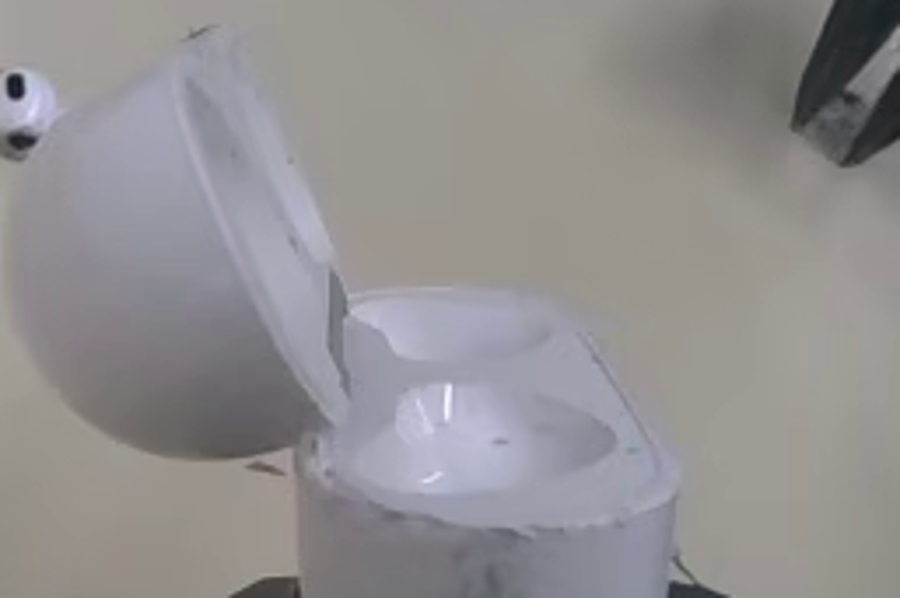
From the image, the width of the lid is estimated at 1.7 centimeters.
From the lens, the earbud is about 26.4 centimeters away.
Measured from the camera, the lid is 7.0 centimeters away.
